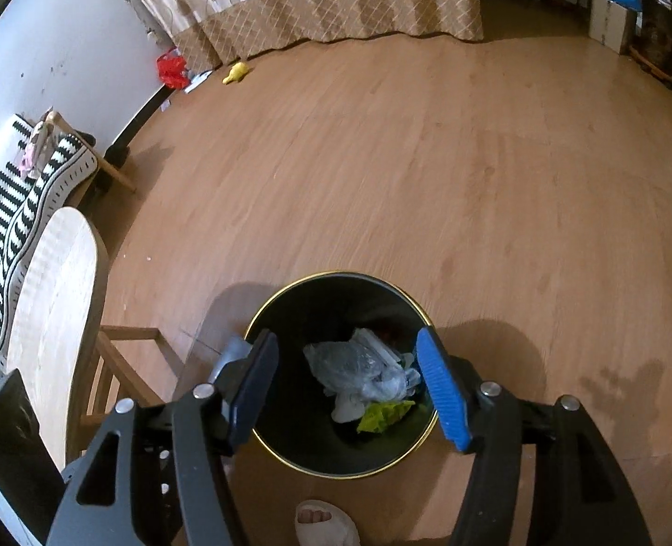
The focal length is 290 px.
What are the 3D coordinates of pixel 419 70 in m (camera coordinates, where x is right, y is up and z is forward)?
(0.310, 0.772, 0.853)

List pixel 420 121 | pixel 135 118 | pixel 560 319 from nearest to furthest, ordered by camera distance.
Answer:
pixel 560 319 → pixel 420 121 → pixel 135 118

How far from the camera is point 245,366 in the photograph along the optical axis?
9.3 centimetres

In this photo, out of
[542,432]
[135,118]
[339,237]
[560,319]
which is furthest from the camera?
[135,118]

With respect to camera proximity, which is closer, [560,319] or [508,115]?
[560,319]

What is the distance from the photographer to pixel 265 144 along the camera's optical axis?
890mm

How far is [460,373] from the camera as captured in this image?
87 millimetres

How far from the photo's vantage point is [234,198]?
82.3 cm

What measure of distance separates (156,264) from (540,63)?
171.2 centimetres

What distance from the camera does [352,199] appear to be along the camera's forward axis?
686 mm

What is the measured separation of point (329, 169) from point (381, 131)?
19.9cm

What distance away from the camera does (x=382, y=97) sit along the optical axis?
82.9cm

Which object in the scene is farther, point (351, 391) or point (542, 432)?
point (351, 391)

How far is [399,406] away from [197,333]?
1.738 ft

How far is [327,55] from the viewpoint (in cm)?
108.9

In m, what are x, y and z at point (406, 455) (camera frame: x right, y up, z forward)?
(0.068, -0.181, 0.234)

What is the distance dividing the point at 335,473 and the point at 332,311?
9.57 inches

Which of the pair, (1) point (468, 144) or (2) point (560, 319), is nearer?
(2) point (560, 319)

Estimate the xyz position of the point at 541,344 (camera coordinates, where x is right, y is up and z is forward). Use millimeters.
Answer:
(393, -141, 434)

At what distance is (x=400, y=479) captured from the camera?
0.42 m

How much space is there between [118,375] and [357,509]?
1.737ft

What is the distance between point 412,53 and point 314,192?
839 millimetres

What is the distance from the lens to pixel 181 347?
669mm
